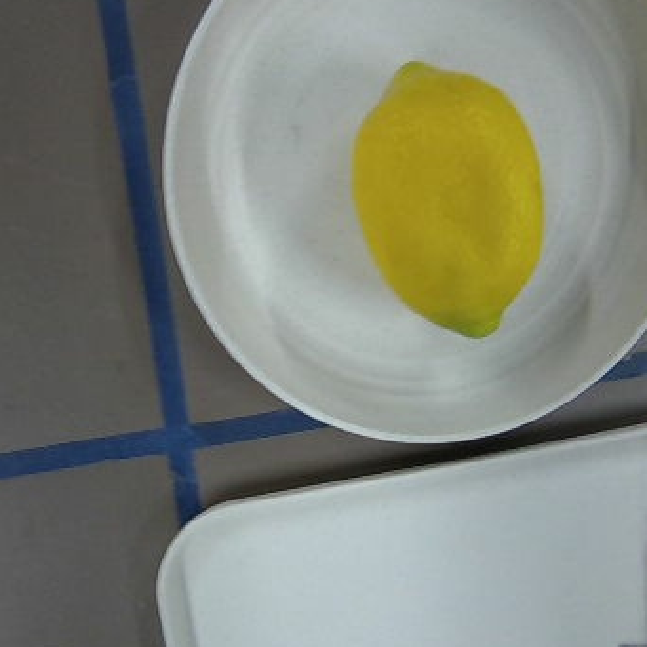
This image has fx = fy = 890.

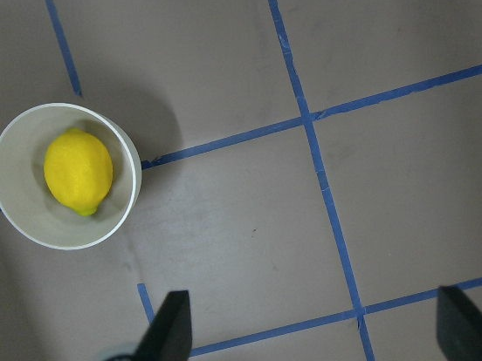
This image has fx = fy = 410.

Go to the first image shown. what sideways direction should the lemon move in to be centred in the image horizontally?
left

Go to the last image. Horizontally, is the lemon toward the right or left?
left

